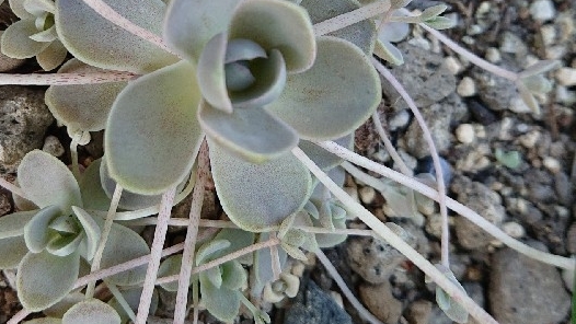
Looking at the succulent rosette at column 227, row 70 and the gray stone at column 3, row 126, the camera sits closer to the succulent rosette.
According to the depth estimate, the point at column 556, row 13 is 28 centimetres from the camera.
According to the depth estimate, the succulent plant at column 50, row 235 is 22 centimetres from the camera.
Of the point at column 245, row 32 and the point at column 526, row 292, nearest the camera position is the point at column 245, row 32.
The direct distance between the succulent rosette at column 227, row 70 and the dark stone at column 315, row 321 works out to 9 centimetres.
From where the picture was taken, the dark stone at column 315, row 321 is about 25 centimetres away.
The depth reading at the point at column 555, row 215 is 27 centimetres.
